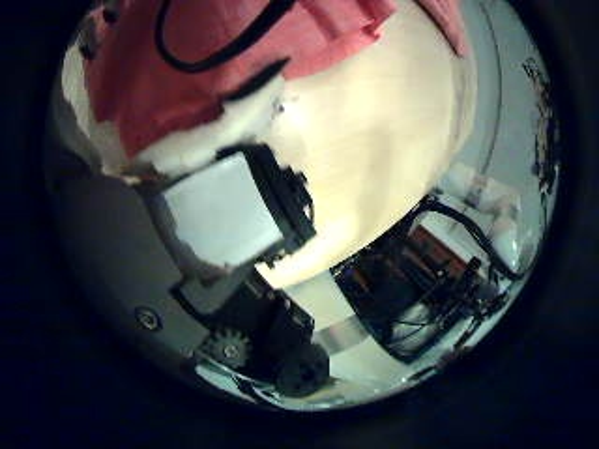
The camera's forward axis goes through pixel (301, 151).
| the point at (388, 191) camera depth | 5.2 inches |
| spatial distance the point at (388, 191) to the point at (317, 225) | 3.3 inches |
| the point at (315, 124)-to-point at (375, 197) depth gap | 2.0 inches |
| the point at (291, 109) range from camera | 2.6 inches |
